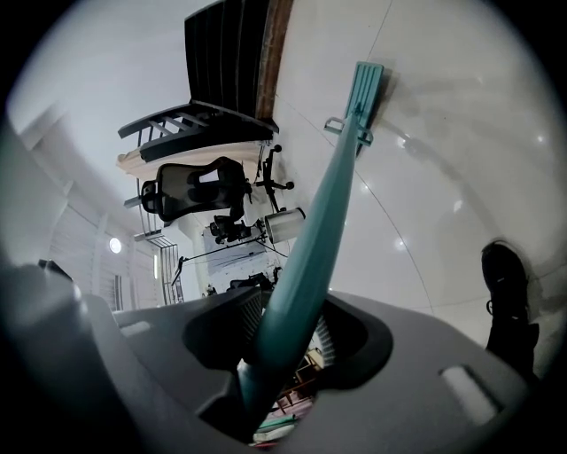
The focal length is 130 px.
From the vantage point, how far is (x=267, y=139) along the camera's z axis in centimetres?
113.1

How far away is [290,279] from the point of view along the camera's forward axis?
8.7 cm

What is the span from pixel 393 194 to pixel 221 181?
3.232ft

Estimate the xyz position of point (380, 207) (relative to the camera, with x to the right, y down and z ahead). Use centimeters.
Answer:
(34.5, -5.8, 42.4)

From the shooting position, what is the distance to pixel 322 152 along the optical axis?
639 millimetres

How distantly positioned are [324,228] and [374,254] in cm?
52.1

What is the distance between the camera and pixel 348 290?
0.660 m

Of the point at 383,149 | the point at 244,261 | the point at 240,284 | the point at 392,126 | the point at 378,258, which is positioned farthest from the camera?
the point at 244,261

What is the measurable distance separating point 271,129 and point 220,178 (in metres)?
0.622

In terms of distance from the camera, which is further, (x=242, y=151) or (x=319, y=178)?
(x=242, y=151)

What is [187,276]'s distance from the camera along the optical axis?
3.208 meters

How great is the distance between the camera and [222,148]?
3.916 ft

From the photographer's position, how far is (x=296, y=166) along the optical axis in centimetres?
92.8

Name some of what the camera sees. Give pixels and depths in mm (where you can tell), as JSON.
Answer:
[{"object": "teal mop head joint", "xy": [366, 88]}, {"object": "office chair", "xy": [199, 191], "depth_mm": 871}, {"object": "handle", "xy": [310, 238], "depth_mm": 99}, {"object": "pale tiled floor", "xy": [462, 134]}]

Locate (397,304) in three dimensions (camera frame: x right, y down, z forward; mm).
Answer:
(442, 319, 388)

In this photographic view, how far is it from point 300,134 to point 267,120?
52.1 cm

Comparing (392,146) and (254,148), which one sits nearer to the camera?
(392,146)

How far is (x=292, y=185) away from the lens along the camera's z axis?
102.7 centimetres
